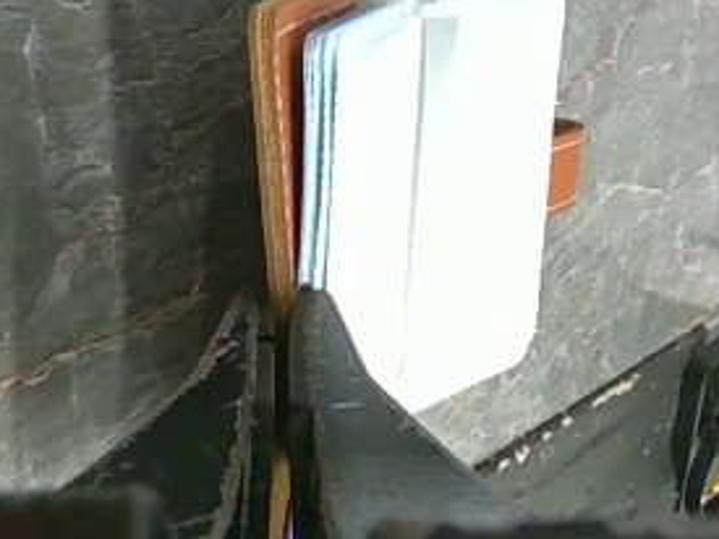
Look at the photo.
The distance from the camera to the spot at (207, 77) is 6.9 inches.
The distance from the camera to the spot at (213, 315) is 7.6 inches.
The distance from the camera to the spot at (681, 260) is 16.3 inches.
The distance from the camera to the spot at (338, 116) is 5.6 inches.
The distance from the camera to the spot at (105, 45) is 6.1 inches.
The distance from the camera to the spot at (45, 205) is 6.1 inches.
